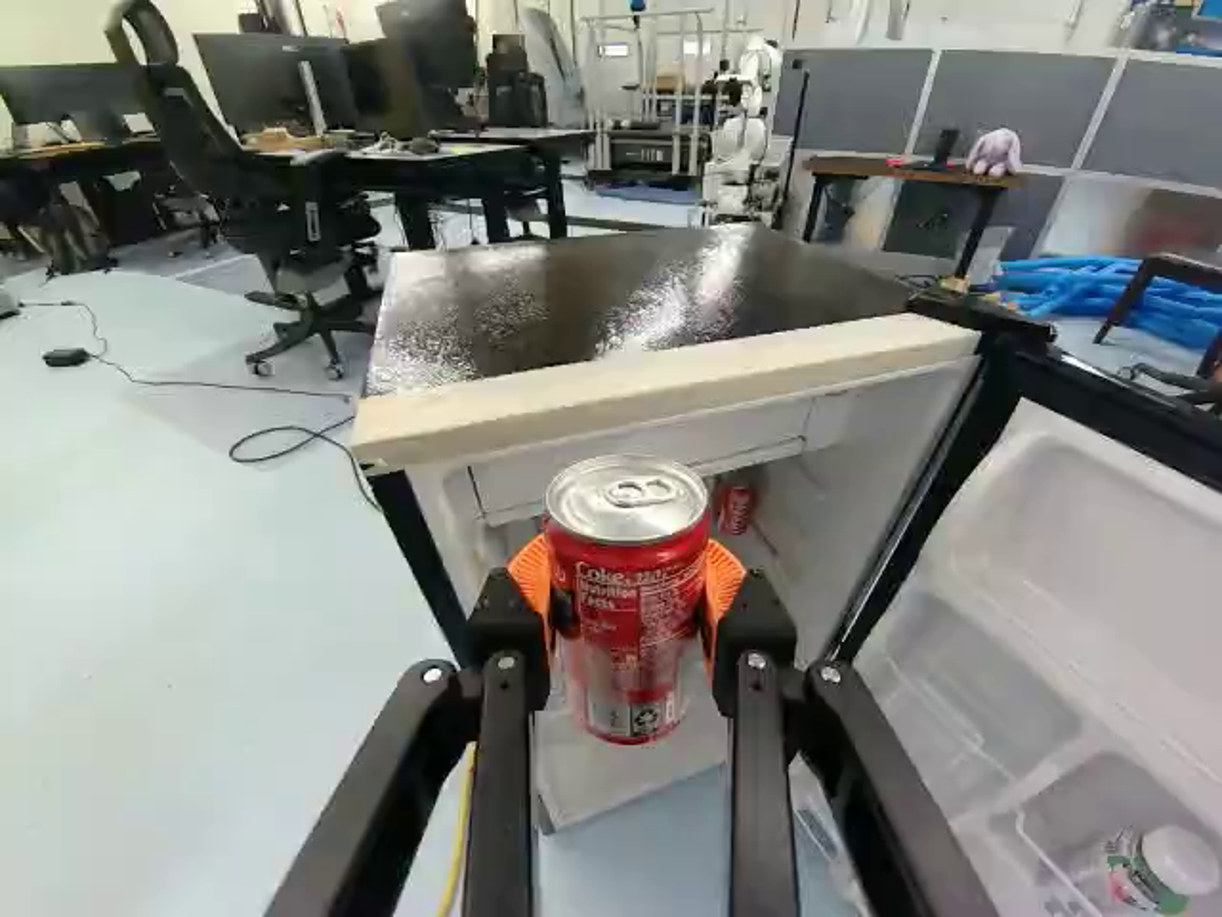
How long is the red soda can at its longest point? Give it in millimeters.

113 millimeters or so.

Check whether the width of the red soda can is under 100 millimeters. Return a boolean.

True

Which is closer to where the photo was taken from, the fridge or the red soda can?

Should be the red soda can.

